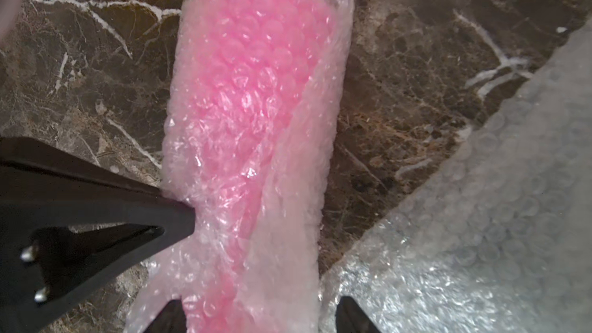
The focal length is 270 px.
fingertips—the bubble wrap tube at x=265, y=28 distance? No need to be exact. Reply in plain English.
I'd put it at 12 centimetres.
